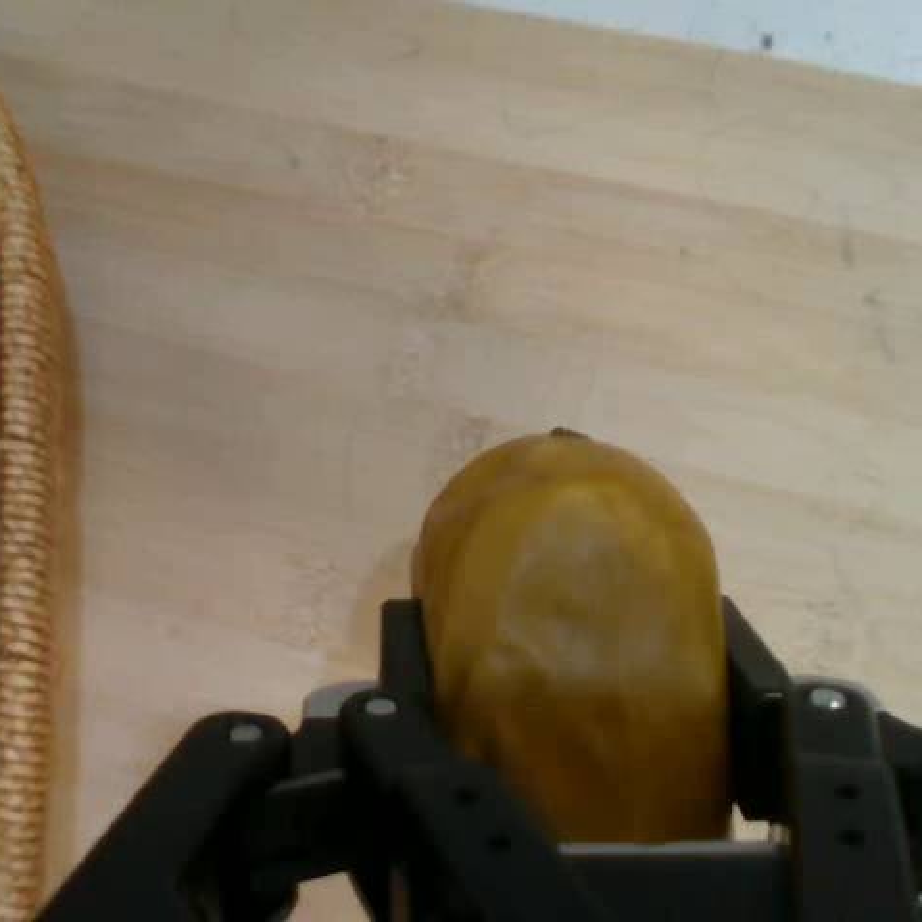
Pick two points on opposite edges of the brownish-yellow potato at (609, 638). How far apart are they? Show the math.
True size ~ 3.8 cm
Edge pixels: (431, 650), (722, 631)
Apparent size = sqrt((722 - 431)**2 + (650 - 631)**2) = 292 px
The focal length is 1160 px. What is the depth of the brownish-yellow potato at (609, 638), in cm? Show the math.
Depth = focal length * true size / apparent size = 1160 * 3.8 / 292 = 15.1 cm
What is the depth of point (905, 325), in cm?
29.2
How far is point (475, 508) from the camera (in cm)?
16.4
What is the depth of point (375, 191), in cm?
32.1
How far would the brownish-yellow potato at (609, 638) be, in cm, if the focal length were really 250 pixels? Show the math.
Depth = focal length * true size / apparent size = 250 * 3.8 / 292 = 3.3 cm
